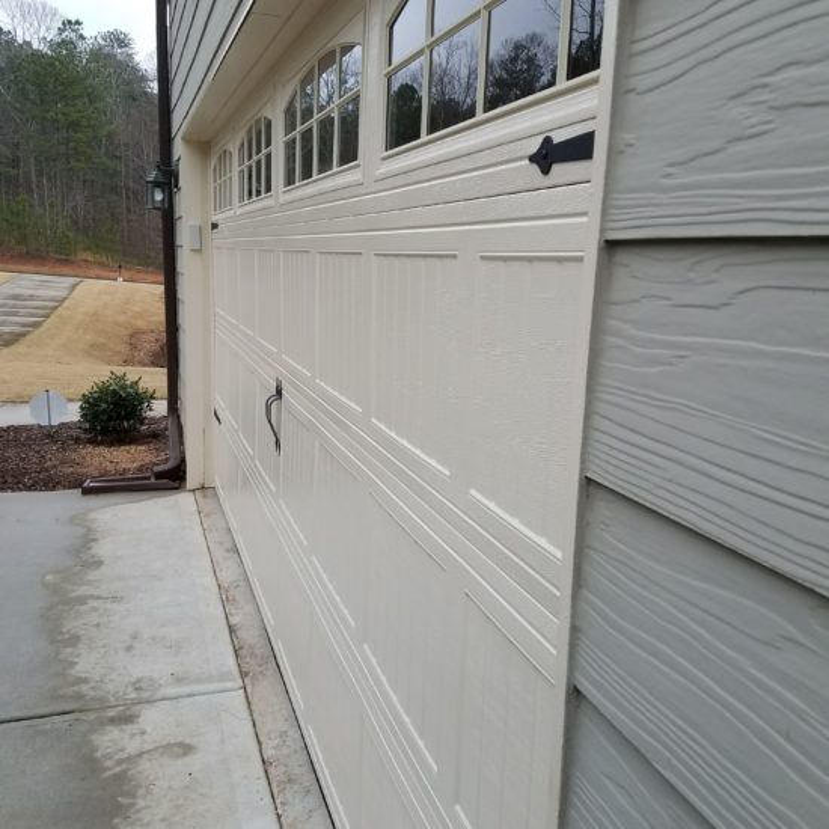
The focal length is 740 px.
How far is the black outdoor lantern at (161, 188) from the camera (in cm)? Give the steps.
Edges: (157, 165), (161, 211)
Real size: about 41.1 cm
Size in pixels = sqrt((161 - 157)^2 + (211 - 165)^2) = 46 px
Depth = focal length * real size / size in pixels = 740 * 41.1 / 46 = 661.2 cm
